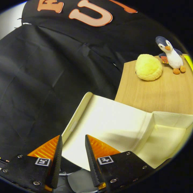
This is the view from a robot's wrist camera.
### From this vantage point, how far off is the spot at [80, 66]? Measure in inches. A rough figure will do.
That's 31 inches.

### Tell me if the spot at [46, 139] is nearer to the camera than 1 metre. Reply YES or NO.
YES

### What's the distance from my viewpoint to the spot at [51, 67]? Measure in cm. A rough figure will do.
Roughly 62 centimetres from the viewpoint.

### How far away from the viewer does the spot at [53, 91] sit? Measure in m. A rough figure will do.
The depth is 0.64 metres.

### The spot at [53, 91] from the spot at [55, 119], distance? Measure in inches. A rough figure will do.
Around 11 inches, point to point.

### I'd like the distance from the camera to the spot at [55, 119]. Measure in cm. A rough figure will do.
I'd estimate 64 centimetres.

